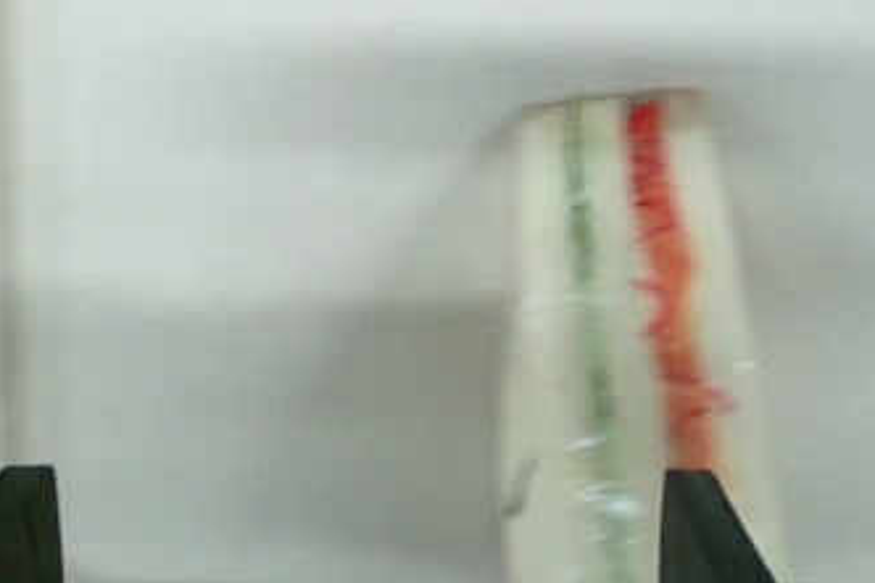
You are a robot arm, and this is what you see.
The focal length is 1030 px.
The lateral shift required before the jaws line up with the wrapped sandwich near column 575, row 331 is 4.3 centimeters to the right.
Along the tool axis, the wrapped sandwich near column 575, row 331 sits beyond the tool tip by 7.7 centimeters.
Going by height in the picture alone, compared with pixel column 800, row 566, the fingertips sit higher.
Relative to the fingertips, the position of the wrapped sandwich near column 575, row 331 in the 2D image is higher.
